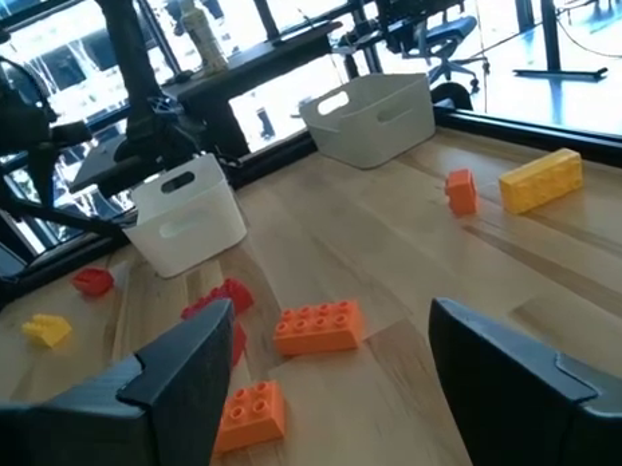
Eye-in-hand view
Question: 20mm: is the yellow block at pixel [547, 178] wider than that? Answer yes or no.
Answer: yes

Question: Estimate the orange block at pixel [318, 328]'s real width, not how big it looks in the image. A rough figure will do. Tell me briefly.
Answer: The orange block at pixel [318, 328] is roughly 33mm across.

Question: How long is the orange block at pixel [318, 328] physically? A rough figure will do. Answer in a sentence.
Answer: Lengthwise, the orange block at pixel [318, 328] comes in at around 66mm.

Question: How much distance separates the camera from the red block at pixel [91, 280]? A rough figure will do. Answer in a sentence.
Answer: Looking through the camera, the red block at pixel [91, 280] is about 580mm away.

